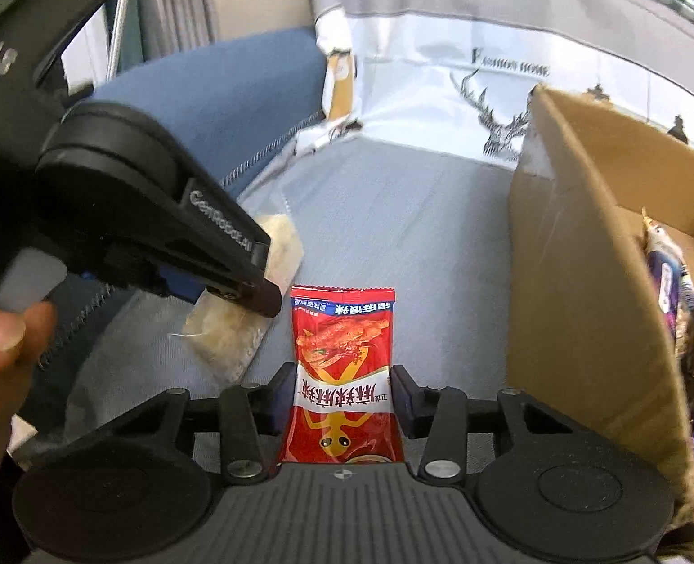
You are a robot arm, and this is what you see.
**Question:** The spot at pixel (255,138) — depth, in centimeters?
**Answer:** 34.0 cm, roughly.

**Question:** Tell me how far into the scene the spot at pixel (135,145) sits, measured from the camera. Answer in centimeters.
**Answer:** Looks like 6.6 cm.

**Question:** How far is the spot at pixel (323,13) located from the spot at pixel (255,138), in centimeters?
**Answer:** It's about 28.1 cm.

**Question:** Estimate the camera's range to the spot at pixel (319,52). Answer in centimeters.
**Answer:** Estimated at 41.2 cm.

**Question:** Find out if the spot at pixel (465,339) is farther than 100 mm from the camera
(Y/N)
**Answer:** Y.

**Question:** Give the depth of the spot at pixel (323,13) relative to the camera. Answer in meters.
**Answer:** It's about 0.404 m away.

